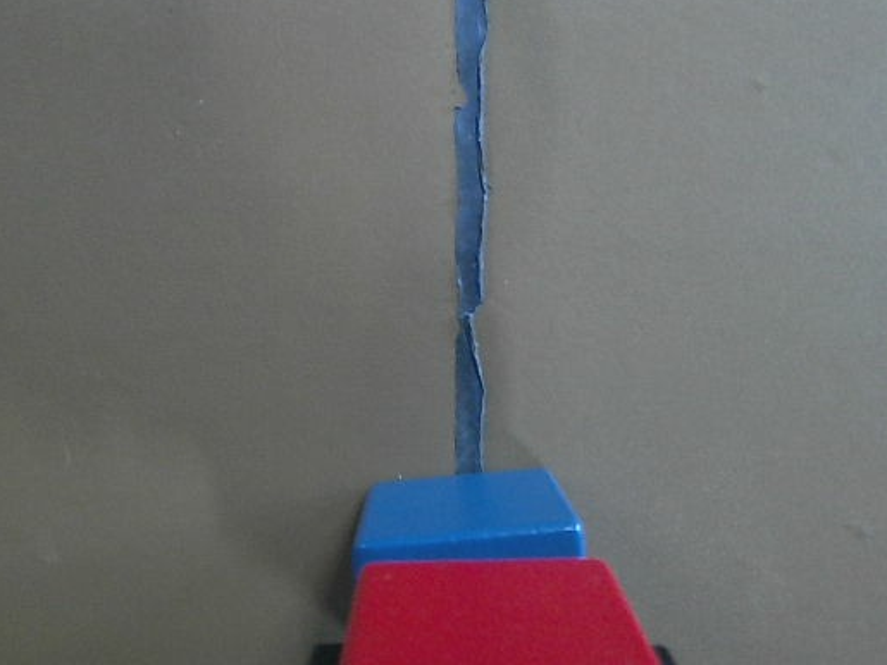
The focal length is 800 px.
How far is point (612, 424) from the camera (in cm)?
22.2
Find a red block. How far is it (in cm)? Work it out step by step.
Pixel: (539, 612)
Opposite edges: (353, 611), (631, 611)
Size in the image = 631 - 353 = 278 px
Physical size ~ 4.8 cm
Distance = focal length * physical size / size in the image = 800 * 4.8 / 278 = 13.8 cm
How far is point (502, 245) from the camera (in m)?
0.222
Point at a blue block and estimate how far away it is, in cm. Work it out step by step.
Pixel: (515, 514)
Opposite edges: (359, 527), (574, 512)
Size in the image = sqrt((574 - 359)**2 + (527 - 512)**2) = 216 px
Physical size ~ 4.9 cm
Distance = focal length * physical size / size in the image = 800 * 4.9 / 216 = 18.1 cm
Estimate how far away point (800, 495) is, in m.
0.222
